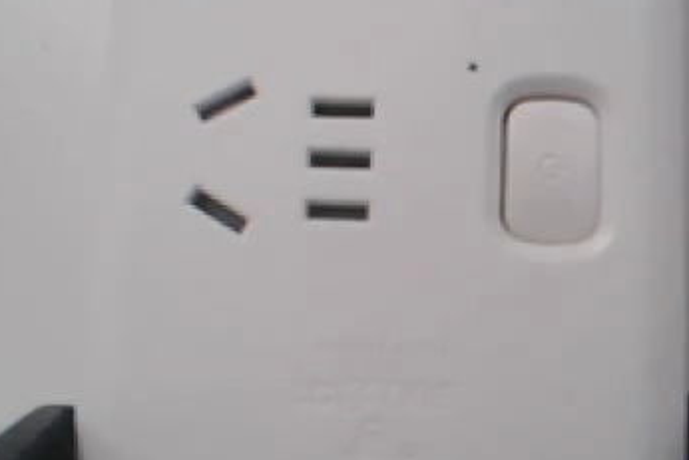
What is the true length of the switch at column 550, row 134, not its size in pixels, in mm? About 17 millimeters
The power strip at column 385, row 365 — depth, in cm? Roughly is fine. About 11 centimeters
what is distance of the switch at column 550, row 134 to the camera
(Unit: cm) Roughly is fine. About 11 centimeters
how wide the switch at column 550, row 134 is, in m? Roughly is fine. About 0.01 meters
